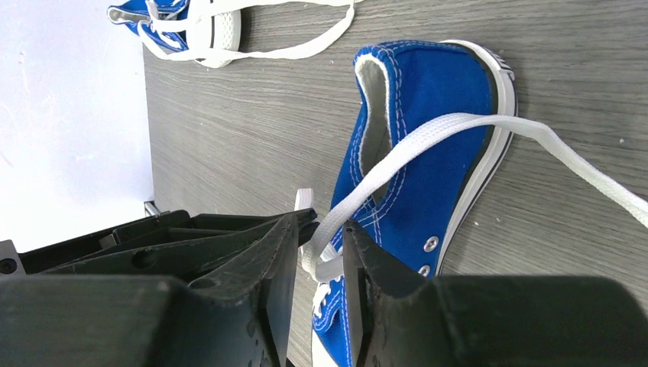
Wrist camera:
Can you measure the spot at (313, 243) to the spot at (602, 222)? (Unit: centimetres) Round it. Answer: 12
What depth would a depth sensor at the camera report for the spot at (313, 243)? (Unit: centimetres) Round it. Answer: 14
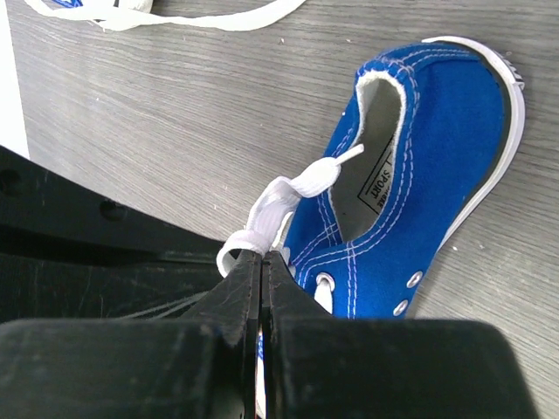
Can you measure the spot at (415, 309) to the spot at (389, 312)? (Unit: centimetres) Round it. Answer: 5
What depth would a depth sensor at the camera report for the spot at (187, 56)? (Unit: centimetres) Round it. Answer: 28
